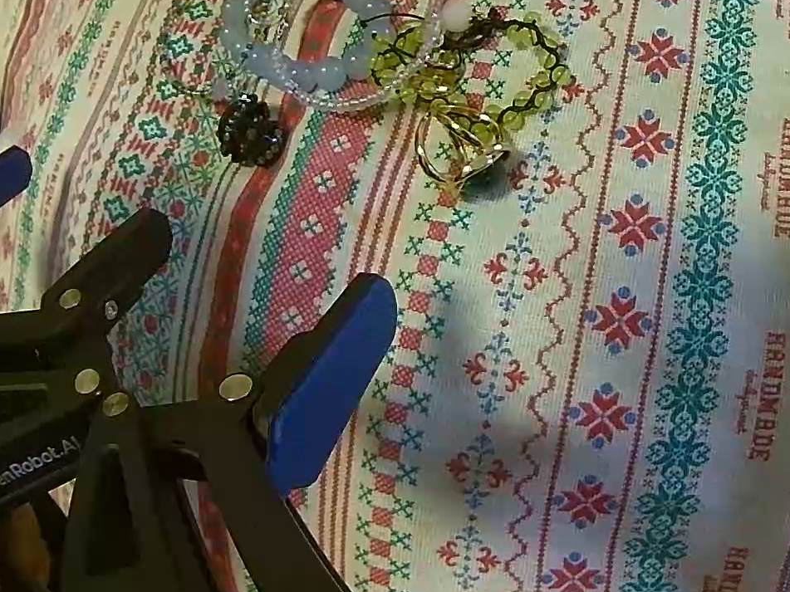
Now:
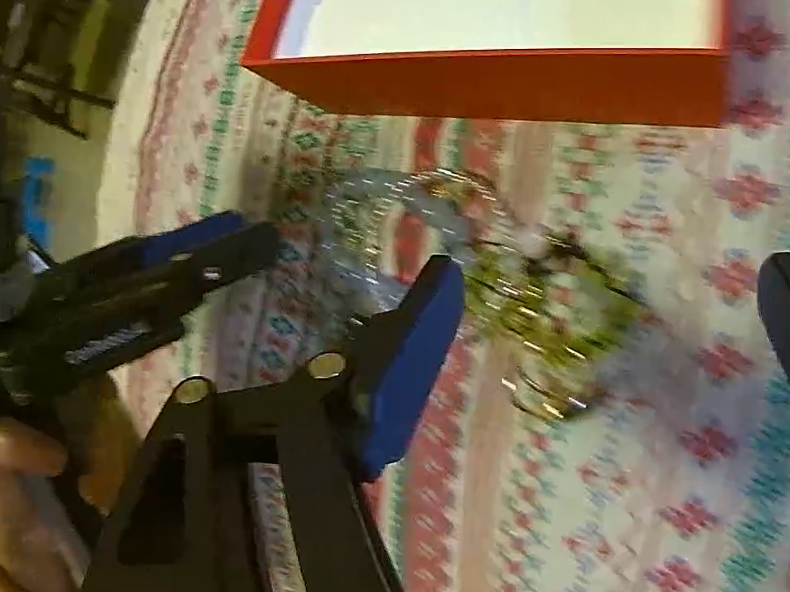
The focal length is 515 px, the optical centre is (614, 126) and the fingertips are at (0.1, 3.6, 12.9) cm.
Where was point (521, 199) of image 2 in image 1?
out of view
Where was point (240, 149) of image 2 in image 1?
out of view
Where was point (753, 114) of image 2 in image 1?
out of view
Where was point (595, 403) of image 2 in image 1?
[507, 182]
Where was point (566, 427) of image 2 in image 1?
[470, 210]
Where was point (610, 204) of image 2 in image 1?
out of view
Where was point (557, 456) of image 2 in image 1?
[458, 249]
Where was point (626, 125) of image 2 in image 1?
out of view
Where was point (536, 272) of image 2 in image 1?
[456, 48]
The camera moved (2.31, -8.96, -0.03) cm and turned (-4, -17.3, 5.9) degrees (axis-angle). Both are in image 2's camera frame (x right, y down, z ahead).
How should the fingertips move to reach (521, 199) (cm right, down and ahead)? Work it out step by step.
Same point in image 1: out of view, so can't triangulate
Depth ≈ 18.7 cm
Right of the camera = (x - centre x) * depth / focal length = (521 - 614) * 18.7 / 515 = -3.4 cm
Down from the camera = (y - centre y) * depth / focal length = (199 - 126) * 18.7 / 515 = 2.7 cm
Offset = (right, down, depth) - fingertips = (-3.4, 2.7, 18.7) - (0.1, 3.6, 12.9) = (-3.5, -0.9, 5.8) cm
If I closed now, would that point be between the fingertips? no
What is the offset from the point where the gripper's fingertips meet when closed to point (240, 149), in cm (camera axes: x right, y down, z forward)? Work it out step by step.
Same point in image 1: out of view, so can't triangulate
Depth ≈ 23.1 cm
Right of the camera ≈ -20.9 cm
Down from the camera ≈ 1.3 cm
Offset = (right, down, depth) - fingertips = (-20.9, 1.3, 23.1) - (0.1, 3.6, 12.9) = (-21.0, -2.3, 10.2) cm
If I closed now, would that point be between the fingertips? no
